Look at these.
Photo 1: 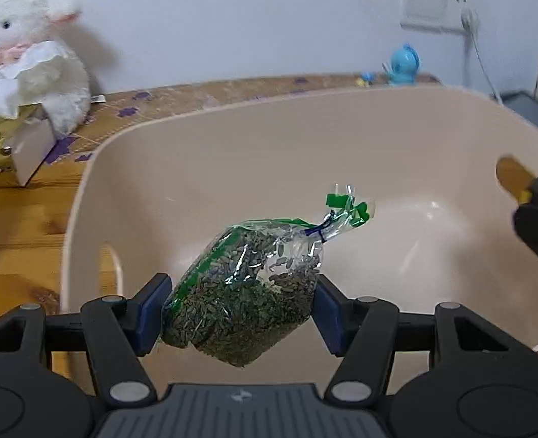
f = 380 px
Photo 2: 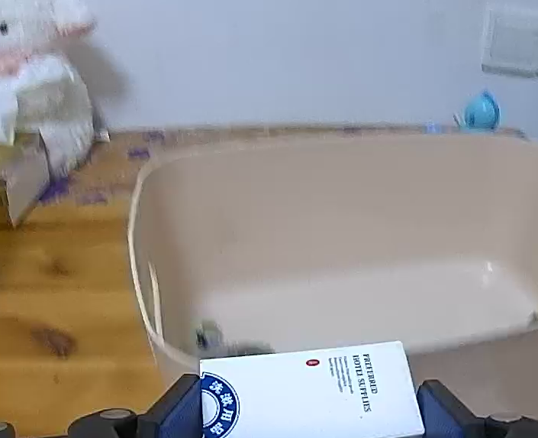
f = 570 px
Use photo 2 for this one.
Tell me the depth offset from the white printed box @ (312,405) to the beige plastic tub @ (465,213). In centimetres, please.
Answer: The beige plastic tub @ (465,213) is farther from the camera than the white printed box @ (312,405) by 28.9 cm.
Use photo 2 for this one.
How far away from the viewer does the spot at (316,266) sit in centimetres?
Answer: The z-distance from the camera to the spot at (316,266) is 42.5 cm.
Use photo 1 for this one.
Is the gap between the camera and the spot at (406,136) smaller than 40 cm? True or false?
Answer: True
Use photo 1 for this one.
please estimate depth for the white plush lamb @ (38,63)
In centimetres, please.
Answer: Seen from the camera, the white plush lamb @ (38,63) lies at a depth of 37.1 cm.
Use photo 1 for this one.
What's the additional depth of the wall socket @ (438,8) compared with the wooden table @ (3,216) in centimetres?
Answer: With the wooden table @ (3,216) set to zero depth, the wall socket @ (438,8) sits at 20.0 cm.
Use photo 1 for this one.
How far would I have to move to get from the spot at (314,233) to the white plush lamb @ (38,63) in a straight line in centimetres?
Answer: The real-world distance between the spot at (314,233) and the white plush lamb @ (38,63) is approximately 42.3 cm.
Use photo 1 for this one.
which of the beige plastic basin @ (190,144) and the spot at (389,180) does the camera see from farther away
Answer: Comparing how far the beige plastic basin @ (190,144) and the spot at (389,180) are from the camera, the farther is the spot at (389,180).
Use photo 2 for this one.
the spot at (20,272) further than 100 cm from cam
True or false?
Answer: False
